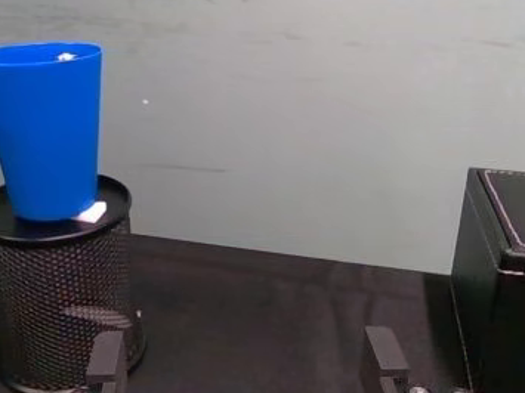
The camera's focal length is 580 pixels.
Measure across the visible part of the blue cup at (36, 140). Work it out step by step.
Real size ≈ 9.4 cm
Edge pixels: (36, 43), (36, 219)
Apparent size = 219 - 43 = 176 px
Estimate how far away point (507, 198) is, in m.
0.328
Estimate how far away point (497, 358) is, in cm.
28.8
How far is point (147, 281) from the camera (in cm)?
42.5
